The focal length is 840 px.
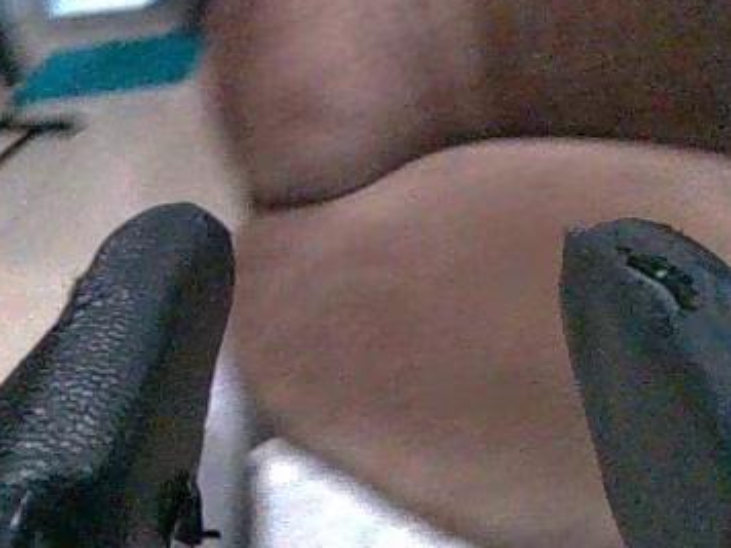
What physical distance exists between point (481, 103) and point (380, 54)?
0.468 ft

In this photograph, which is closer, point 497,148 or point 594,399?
point 594,399

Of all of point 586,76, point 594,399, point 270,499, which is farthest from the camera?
point 586,76

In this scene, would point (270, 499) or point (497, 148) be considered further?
point (497, 148)

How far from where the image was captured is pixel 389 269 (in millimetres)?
820

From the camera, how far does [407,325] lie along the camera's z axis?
76.2 cm

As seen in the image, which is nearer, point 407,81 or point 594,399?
point 594,399

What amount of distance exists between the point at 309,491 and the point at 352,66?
46.3 cm

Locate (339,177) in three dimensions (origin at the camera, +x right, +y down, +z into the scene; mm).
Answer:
(-30, -112, 961)

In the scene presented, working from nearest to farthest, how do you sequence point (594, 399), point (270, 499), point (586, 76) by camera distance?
point (594, 399), point (270, 499), point (586, 76)

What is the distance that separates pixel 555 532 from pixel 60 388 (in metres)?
0.63

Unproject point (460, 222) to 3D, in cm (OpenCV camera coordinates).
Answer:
(9.7, -5.3, 85.8)

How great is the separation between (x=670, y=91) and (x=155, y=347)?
0.94 m

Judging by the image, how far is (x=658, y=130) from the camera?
3.104 ft

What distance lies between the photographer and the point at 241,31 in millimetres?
880

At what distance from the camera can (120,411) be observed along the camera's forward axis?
6.7 centimetres

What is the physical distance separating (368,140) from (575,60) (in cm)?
25.1

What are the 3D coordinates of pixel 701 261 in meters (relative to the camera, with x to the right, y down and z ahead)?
(0.032, -0.001, 0.082)

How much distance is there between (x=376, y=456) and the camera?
0.72m

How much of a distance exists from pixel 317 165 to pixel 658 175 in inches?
14.48

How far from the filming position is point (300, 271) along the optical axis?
0.86 metres

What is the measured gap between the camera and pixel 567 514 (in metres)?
0.65

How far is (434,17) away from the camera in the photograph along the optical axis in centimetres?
94.4
